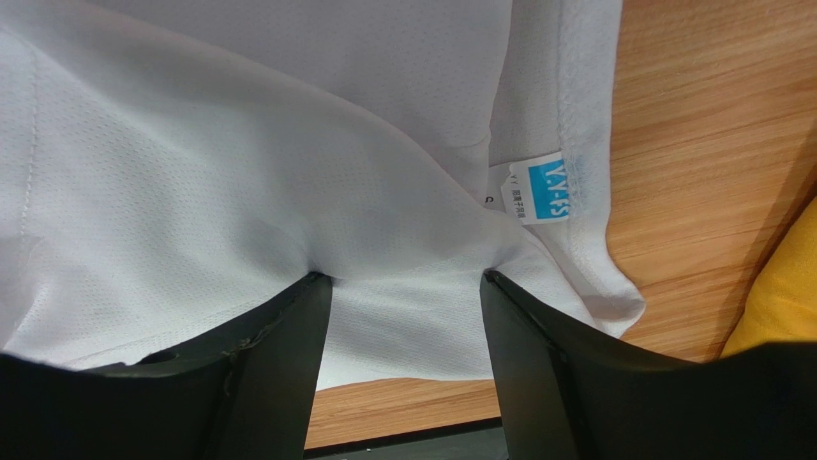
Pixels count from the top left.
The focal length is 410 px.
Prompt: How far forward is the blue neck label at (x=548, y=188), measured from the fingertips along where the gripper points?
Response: 7 mm

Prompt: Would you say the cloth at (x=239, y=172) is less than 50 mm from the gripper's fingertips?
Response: no

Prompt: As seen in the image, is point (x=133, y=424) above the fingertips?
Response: no

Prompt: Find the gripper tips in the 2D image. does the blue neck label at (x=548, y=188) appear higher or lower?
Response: higher

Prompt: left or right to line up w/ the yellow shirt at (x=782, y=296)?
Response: right

